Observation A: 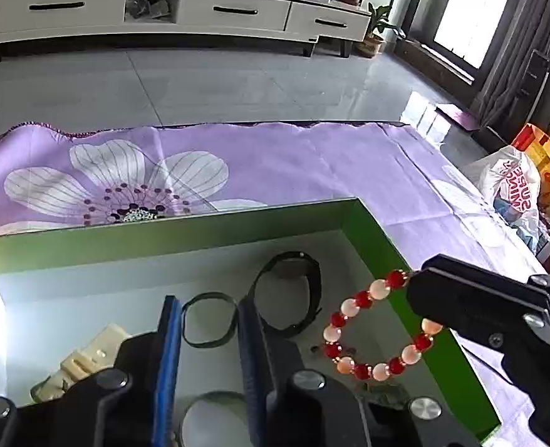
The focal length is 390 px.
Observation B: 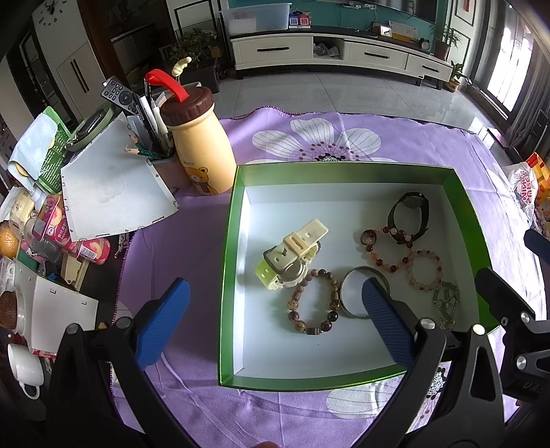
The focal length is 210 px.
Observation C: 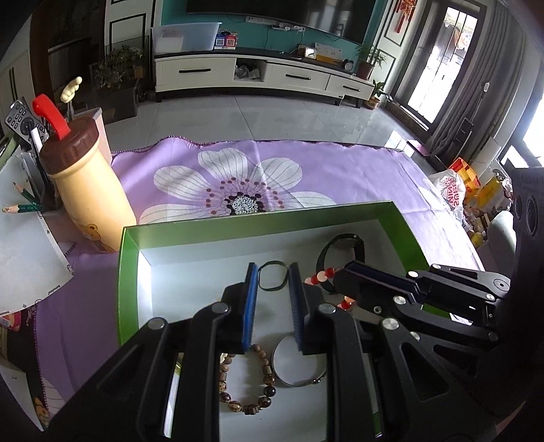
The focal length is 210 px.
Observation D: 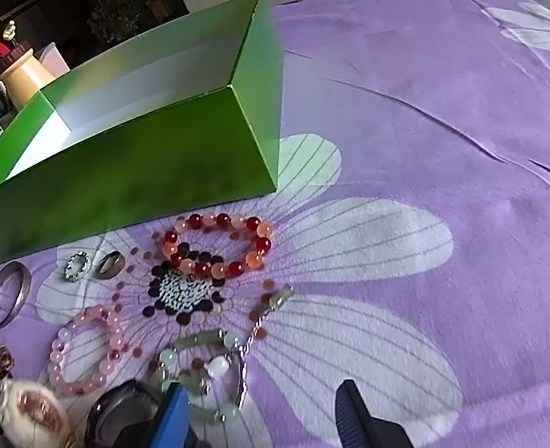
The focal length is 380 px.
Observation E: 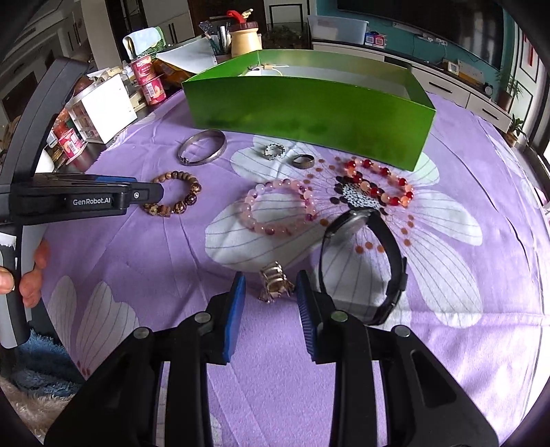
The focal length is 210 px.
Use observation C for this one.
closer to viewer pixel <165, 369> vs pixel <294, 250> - Pixel <165, 369>.
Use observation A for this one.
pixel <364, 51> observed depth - 93.3 inches.
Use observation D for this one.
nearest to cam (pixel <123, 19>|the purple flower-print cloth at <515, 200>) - The purple flower-print cloth at <515, 200>.
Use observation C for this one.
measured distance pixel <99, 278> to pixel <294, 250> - 9.0 inches.
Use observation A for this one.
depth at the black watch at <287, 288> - 12.2 inches.
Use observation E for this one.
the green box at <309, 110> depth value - 7.1 inches.
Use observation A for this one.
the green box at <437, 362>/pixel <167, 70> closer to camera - The green box at <437, 362>.
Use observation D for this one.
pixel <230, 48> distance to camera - 13.8 inches.
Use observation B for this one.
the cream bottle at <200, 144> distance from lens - 8.7 inches.
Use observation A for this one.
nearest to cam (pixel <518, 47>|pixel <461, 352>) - Pixel <461, 352>.
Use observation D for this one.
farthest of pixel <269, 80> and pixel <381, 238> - Pixel <269, 80>.
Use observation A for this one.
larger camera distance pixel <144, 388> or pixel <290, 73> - Pixel <290, 73>.
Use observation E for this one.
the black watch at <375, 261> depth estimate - 5.2 inches.
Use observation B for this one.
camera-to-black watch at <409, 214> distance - 9.8 inches.
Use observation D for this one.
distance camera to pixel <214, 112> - 7.2 inches.
